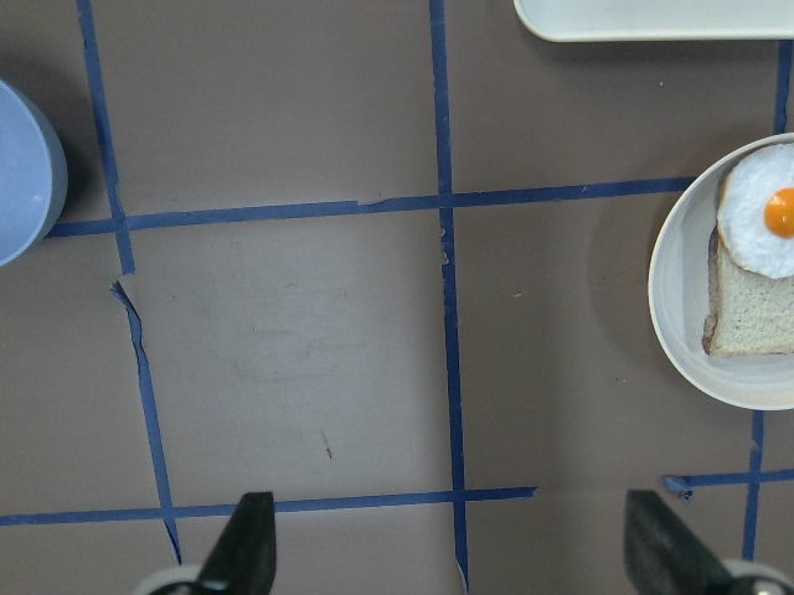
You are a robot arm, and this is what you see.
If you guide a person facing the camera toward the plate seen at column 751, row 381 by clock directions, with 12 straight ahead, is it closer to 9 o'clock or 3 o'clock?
9 o'clock
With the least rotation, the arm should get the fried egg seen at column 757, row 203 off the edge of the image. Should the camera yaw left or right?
left
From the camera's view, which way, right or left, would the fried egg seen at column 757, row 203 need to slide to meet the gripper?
left
